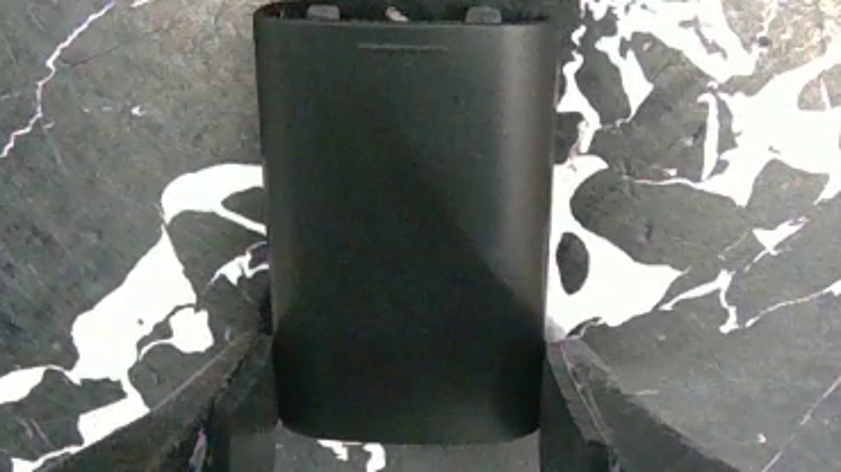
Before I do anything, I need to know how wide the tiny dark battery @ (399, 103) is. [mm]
Somewhere near 36 mm.
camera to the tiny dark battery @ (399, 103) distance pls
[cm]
I'd estimate 11.8 cm.
